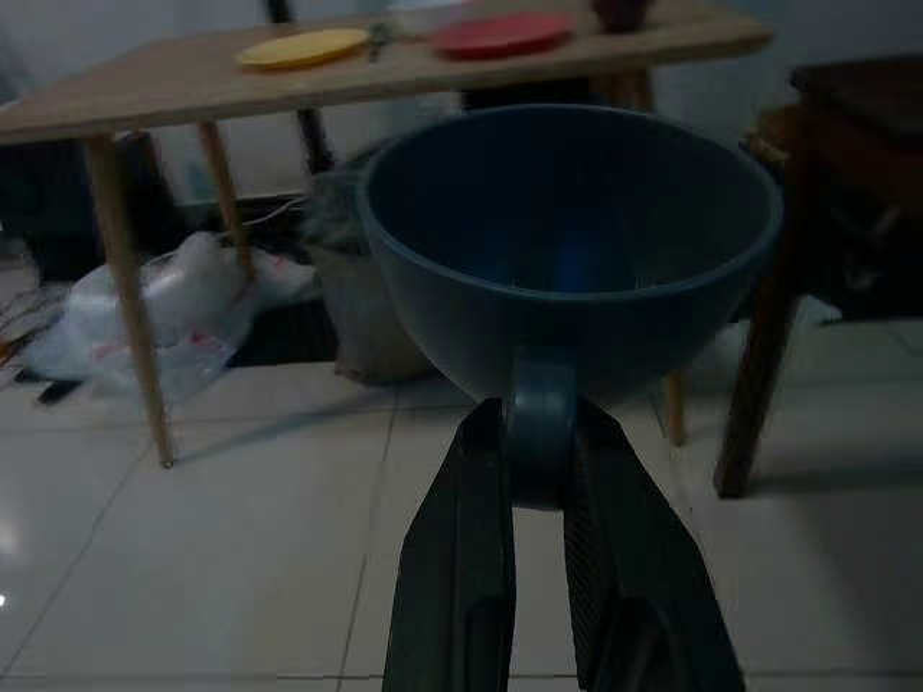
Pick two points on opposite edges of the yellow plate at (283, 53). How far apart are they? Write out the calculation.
Physical size ~ 20.2 cm
Opposite edges: (238, 61), (368, 39)
Size in the image = sqrt((368 - 238)**2 + (61 - 39)**2) = 132 px
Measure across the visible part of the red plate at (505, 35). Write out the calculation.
Physical size ~ 18.5 cm
Opposite edges: (435, 47), (570, 25)
Size in the image = sqrt((570 - 435)**2 + (47 - 25)**2) = 137 px
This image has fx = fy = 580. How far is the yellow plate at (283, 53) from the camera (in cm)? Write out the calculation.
Depth = focal length * physical size / size in the image = 580 * 20.2 / 132 = 88.8 cm
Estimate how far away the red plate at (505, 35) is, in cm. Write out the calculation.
Depth = focal length * physical size / size in the image = 580 * 18.5 / 137 = 78.3 cm
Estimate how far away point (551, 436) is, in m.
0.091
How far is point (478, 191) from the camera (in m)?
0.166
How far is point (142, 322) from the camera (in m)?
1.037
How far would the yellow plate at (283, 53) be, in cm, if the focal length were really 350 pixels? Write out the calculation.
Depth = focal length * physical size / size in the image = 350 * 20.2 / 132 = 53.6 cm
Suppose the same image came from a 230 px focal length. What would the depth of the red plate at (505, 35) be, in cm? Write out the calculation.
Depth = focal length * physical size / size in the image = 230 * 18.5 / 137 = 31.1 cm
